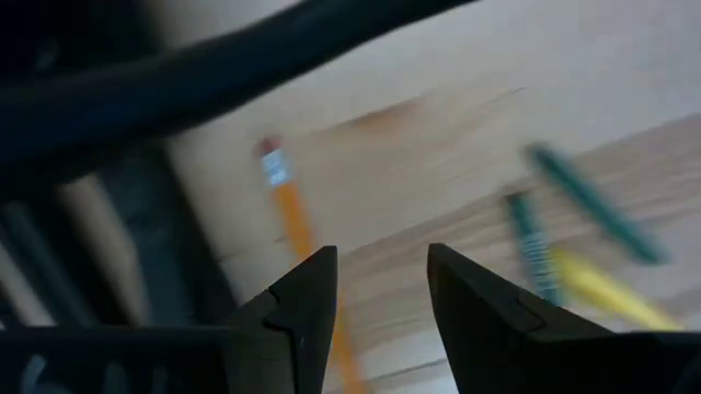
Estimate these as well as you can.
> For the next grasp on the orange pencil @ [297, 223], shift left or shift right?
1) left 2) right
1
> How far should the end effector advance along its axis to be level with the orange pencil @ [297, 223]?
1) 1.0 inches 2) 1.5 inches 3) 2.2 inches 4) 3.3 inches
3
